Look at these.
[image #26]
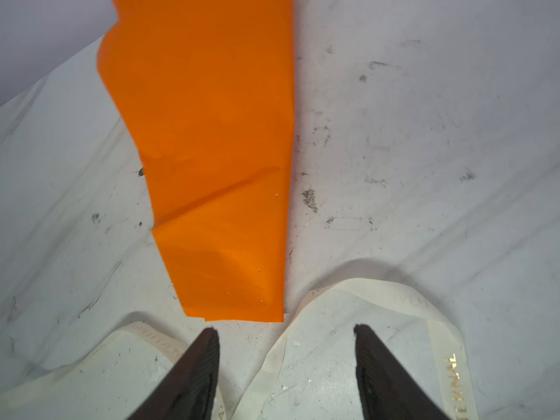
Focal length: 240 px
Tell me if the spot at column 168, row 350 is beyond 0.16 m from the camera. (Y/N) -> Y
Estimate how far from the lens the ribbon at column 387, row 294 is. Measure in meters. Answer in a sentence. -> The distance between the lens and the ribbon at column 387, row 294 is 0.235 m.
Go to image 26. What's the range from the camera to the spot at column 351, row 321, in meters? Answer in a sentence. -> From where the picture was taken, the spot at column 351, row 321 is about 0.245 m away.
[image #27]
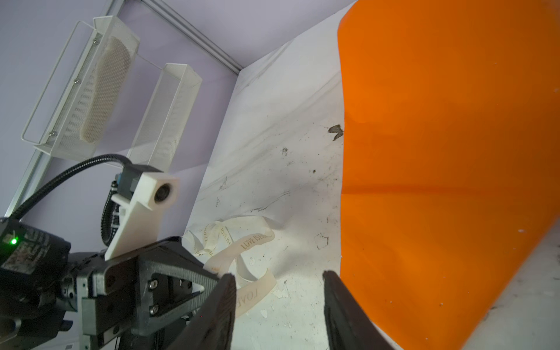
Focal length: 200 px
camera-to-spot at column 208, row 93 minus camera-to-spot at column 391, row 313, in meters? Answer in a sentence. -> Along the viewing axis, the spot at column 208, row 93 lies beyond the spot at column 391, row 313 by 0.587 m.
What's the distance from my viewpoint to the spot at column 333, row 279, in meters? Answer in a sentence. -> The camera is separated from the spot at column 333, row 279 by 0.084 m.
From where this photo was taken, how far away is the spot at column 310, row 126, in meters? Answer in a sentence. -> The distance from the camera to the spot at column 310, row 126 is 0.380 m.
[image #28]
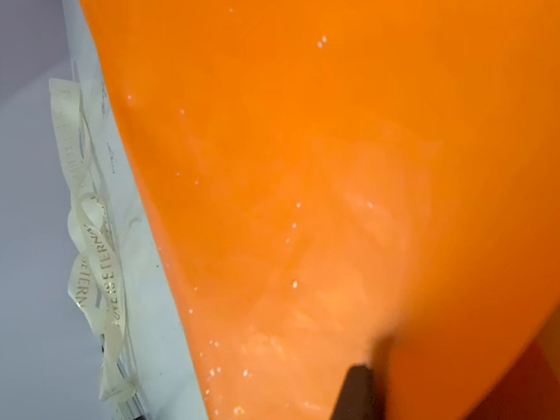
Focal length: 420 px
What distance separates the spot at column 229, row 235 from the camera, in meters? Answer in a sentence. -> Measured from the camera, the spot at column 229, row 235 is 0.125 m away.
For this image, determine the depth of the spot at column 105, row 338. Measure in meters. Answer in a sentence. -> The spot at column 105, row 338 lies at roughly 0.492 m from the camera.
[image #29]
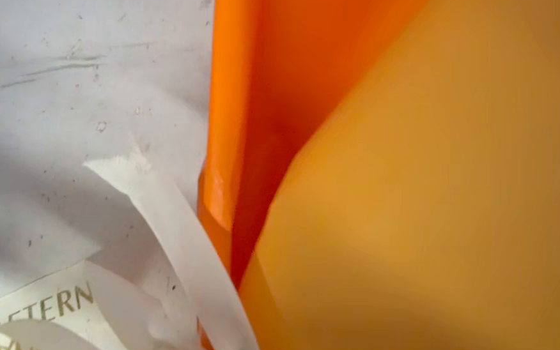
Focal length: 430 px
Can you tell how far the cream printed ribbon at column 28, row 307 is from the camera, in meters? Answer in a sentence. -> From the viewpoint of this photo, the cream printed ribbon at column 28, row 307 is 0.169 m away.
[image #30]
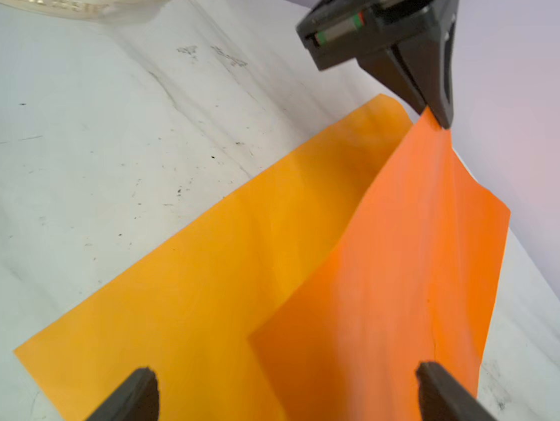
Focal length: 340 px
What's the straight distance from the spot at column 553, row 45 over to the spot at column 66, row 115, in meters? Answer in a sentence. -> The 3D distance between the spot at column 553, row 45 and the spot at column 66, row 115 comes to 0.647 m.
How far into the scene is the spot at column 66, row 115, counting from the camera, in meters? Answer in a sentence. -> The z-distance from the camera to the spot at column 66, row 115 is 0.257 m.
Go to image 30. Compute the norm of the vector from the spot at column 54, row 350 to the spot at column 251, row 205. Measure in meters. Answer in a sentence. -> Measured in 3D, the distance from the spot at column 54, row 350 to the spot at column 251, row 205 is 0.168 m.
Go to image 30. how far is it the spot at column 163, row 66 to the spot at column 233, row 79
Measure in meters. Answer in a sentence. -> The actual distance between the spot at column 163, row 66 and the spot at column 233, row 79 is close to 0.078 m.
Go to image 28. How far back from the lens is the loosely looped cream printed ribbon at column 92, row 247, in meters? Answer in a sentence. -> Seen from the camera, the loosely looped cream printed ribbon at column 92, row 247 lies at a depth of 0.458 m.
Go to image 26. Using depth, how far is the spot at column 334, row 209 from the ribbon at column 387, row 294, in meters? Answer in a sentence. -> The estimated distance from the ribbon at column 387, row 294 to the spot at column 334, row 209 is 0.096 m.
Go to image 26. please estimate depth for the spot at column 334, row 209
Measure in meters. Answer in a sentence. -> The z-distance from the camera to the spot at column 334, row 209 is 0.260 m.
